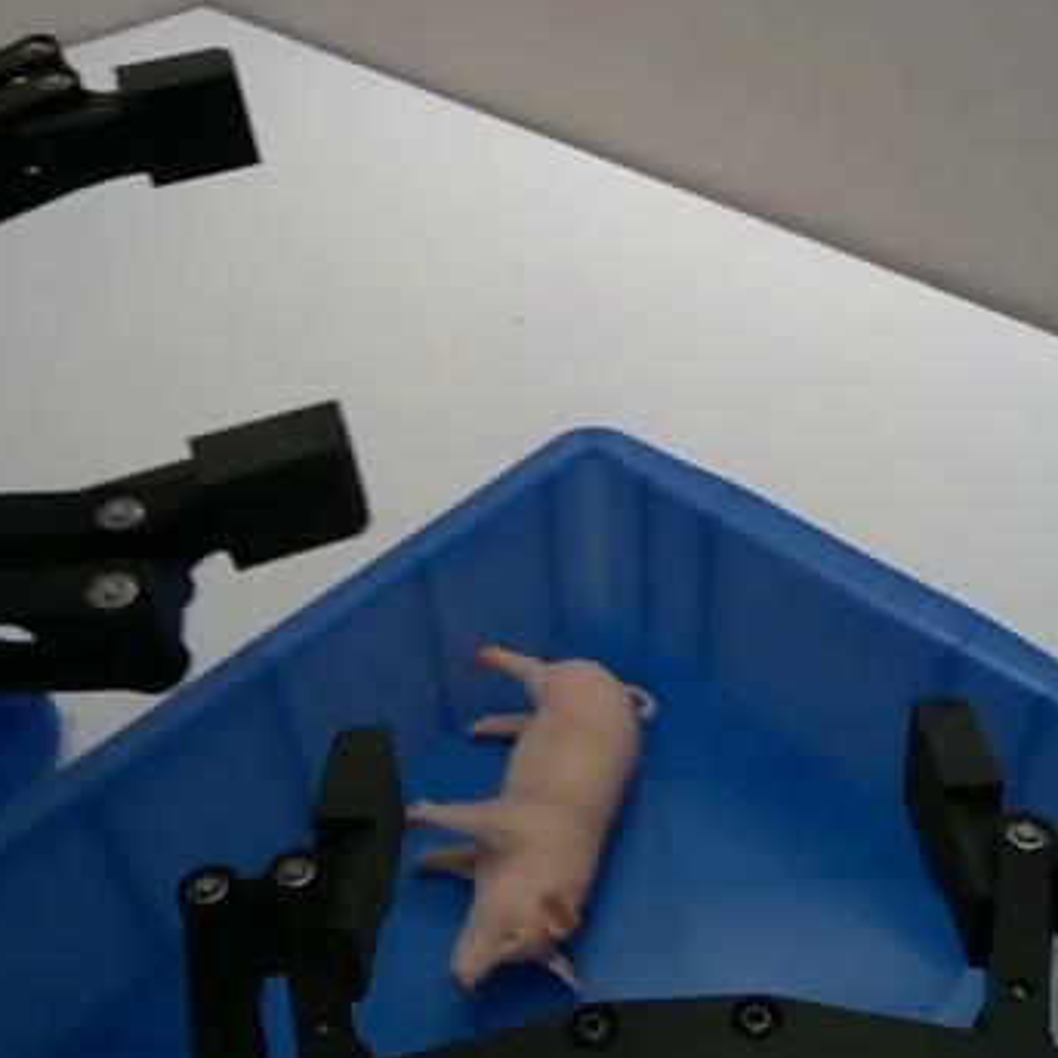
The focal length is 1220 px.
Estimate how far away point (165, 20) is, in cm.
81.9
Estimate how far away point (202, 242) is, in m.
0.587
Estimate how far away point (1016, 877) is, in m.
0.146
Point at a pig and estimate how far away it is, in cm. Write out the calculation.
Pixel: (532, 859)
Endpoints: (468, 992), (557, 664)
Apparent size = √((557 − 468)² + (992 − 664)²) = 340 px
Physical size ≈ 8.6 cm
Depth = focal length × physical size / apparent size = 1220 × 8.6 / 340 = 30.9 cm
